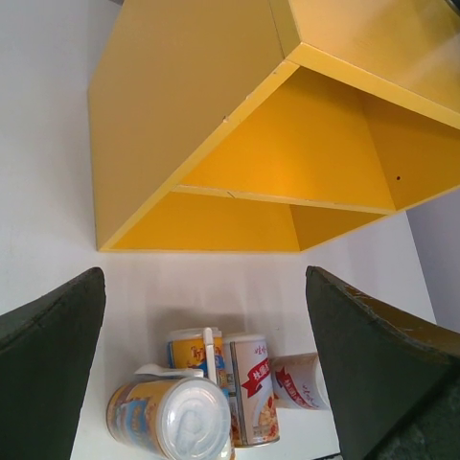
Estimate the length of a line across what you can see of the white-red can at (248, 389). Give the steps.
True size ≈ 5.2 cm
Edge pixels: (229, 391), (272, 387)
Size in the image = sqrt((272 - 229)^2 + (391 - 387)^2) = 43 px
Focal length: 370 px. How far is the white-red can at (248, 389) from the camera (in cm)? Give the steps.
Depth = focal length * true size / size in the image = 370 * 5.2 / 43 = 44.7 cm
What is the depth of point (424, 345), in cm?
7.2
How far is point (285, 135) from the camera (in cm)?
41.0
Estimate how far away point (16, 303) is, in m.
0.388
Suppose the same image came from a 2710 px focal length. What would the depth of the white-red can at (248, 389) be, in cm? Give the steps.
Depth = focal length * true size / size in the image = 2710 * 5.2 / 43 = 327.7 cm
